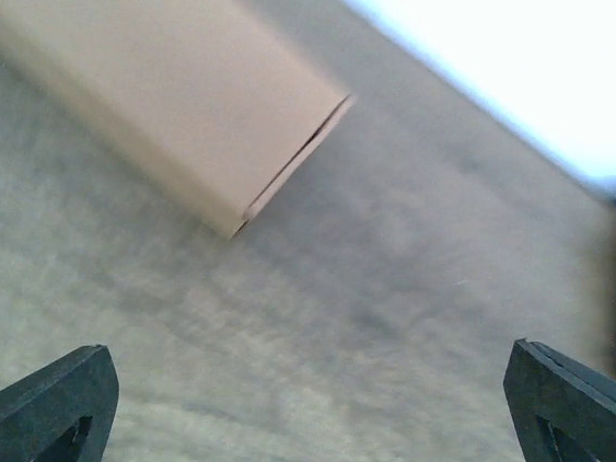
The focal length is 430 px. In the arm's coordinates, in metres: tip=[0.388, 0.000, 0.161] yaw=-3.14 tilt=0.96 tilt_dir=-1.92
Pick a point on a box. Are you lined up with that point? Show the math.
Box: pixel (135, 35)
Where the gripper would land if lowered straight down: (180, 397)
Gap right in the image ≈ -0.057 m
Gap up in the image ≈ 0.198 m
Image right, in the arm's axes = (cos(yaw), sin(yaw)) = (cos(-3.14), sin(-3.14)) = (-1.000, -0.002)
Image up, in the arm's axes = (-sin(yaw), cos(yaw)) = (0.002, -1.000)
Move = gap right × image right + gap up × image up = -0.057 × (-1.000, -0.002) + 0.198 × (0.002, -1.000) = (0.057, -0.198) m
New position = tip + move = (0.388, 0.000) + (0.057, -0.198) = (0.445, -0.198) m
Distance to move = √(0.057² + (-0.198)²) = 0.206 m
Lined up (within 0.02 m)? 0.206 ≥ 0.02, so no
